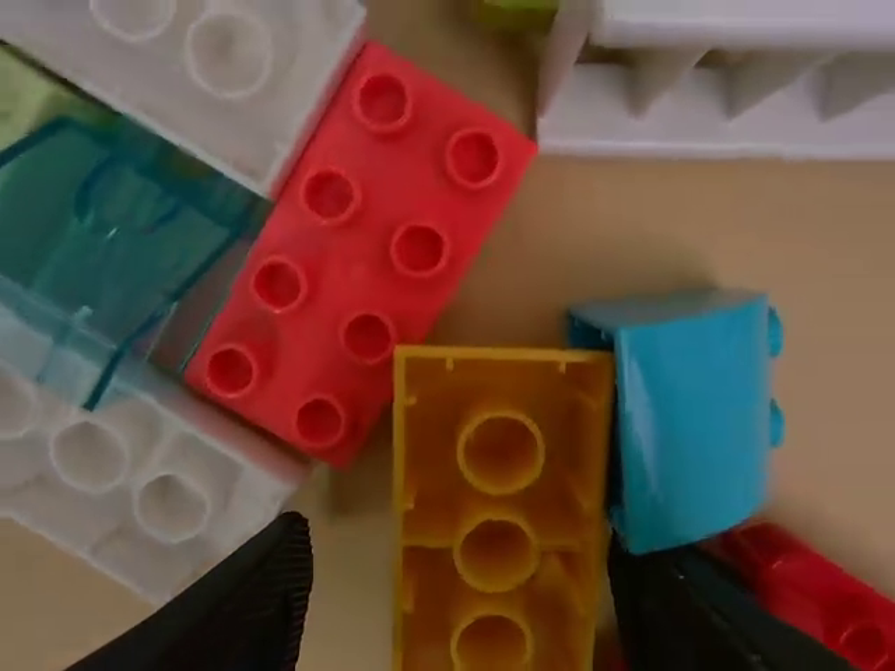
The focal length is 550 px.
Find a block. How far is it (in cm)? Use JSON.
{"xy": [402, 182], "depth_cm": 8.5}
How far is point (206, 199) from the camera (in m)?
0.082
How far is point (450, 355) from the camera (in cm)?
8.0
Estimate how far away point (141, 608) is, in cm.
11.5
